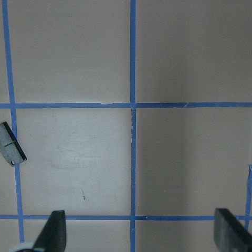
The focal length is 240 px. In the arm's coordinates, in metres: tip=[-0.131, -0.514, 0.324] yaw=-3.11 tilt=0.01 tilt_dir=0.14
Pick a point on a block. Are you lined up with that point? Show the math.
Block: pixel (8, 150)
Going straight down, the gripper lands at: (129, 136)
Error right in the image: about -0.245 m
Error up in the image: about -0.021 m
Image right, in the arm's axes = (cos(yaw), sin(yaw)) = (cos(-3.11), sin(-3.11)) = (-1.000, -0.032)
Image up, in the arm's axes = (-sin(yaw), cos(yaw)) = (0.032, -1.000)
Move = error right * image right + error up * image up = -0.245 * (-1.000, -0.032) + (-0.021) * (0.032, -1.000) = (0.244, 0.029) m
New position = tip + move = (-0.131, -0.514) + (0.244, 0.029) = (0.113, -0.485) m
Length of the move = sqrt(0.244^2 + 0.029^2) = 0.246 m
Lined up (within 0.02 m)? 0.246 >= 0.02, so no
